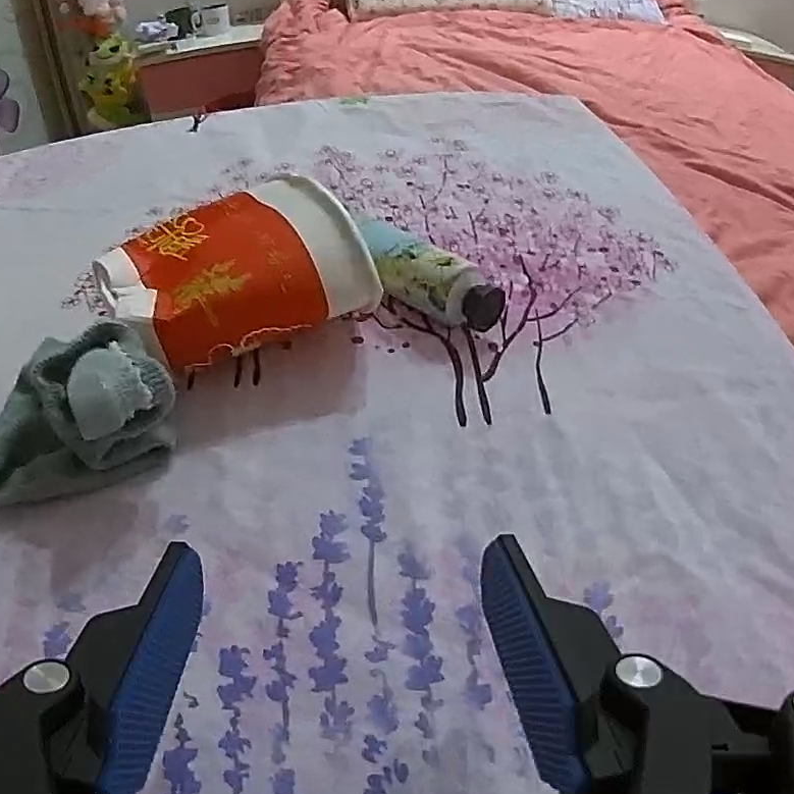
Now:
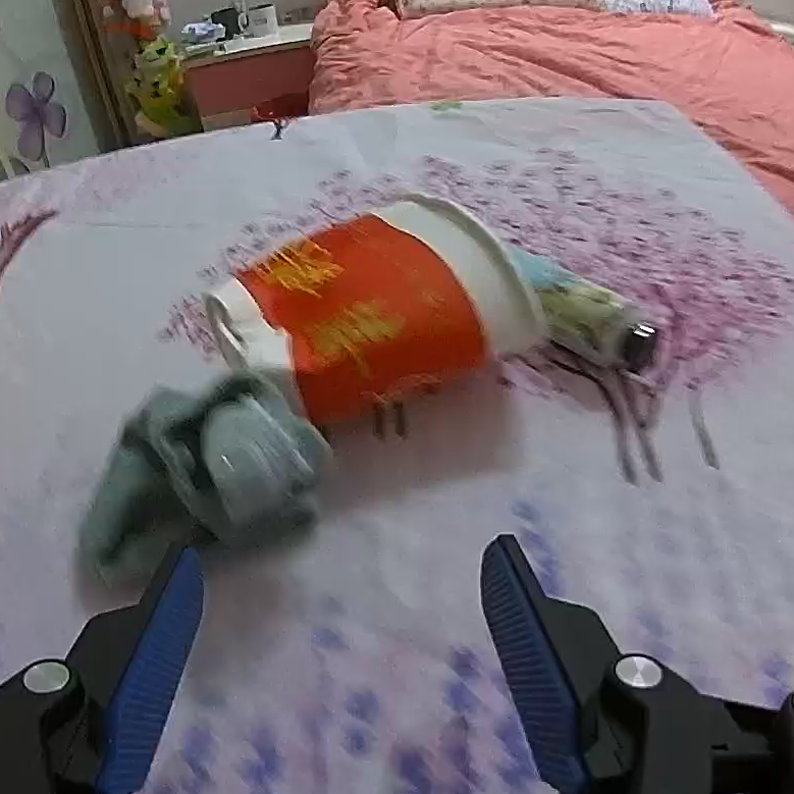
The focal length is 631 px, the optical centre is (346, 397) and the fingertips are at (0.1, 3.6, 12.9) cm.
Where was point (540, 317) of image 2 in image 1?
[379, 277]
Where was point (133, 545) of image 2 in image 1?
[17, 472]
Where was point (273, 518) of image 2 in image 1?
[125, 444]
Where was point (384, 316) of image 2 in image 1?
[235, 274]
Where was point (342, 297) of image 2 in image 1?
[204, 260]
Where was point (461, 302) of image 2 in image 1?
[305, 263]
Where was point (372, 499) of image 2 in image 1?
[222, 435]
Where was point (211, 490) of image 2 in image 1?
[72, 417]
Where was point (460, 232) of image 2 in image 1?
[312, 204]
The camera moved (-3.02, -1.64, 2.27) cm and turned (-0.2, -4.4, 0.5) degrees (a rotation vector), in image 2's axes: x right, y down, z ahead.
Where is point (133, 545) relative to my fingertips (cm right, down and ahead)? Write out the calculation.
Same point in image 1: (17, 472)
Lens distortion: large, but it has little effect on this depth
With the camera's turn undone = (17, 472) rotated by (0.2, 4.4, -0.5) degrees = (77, 470)
Parallax in y = 470 − 545 = -75 px
Pixels from centre = 470 − 397 = 73 px
Depth = (focal length × move down − pixels from centre × move ahead) ÷ parallax = (631 × (-1.64) − 73 × 2.27) ÷ (-75) = (-1034.84 − 165.71) ÷ (-75) = -1200.55 ÷ (-75) = 16.0 cm
Right of the camera ≈ -5.8 cm
Down from the camera ≈ 4.0 cm
Offset = (right, down, depth) − fingertips = (-5.8, 4.0, 16.0) − (0.1, 3.6, 12.9) = (-5.9, 0.4, 3.1) cm
Would closing now pinch that exact spot? no
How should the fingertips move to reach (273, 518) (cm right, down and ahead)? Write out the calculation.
Same point in image 1: (125, 444)
Lens distortion: too large to triangulate
Estimated depth ≈ 17.1 cm
Right of the camera = (x − centre x) × depth ÷ focal length = (273 − 346) × 17.1 ÷ 631 = -2.0 cm
Down from the camera = (y − centre y) × depth ÷ focal length = (518 − 397) × 17.1 ÷ 631 = 3.3 cm
Offset = (right, down, depth) − fingertips = (-2.0, 3.3, 17.1) − (0.1, 3.6, 12.9) = (-2.1, -0.3, 4.2) cm
Would closing now pinch that exact spot? no
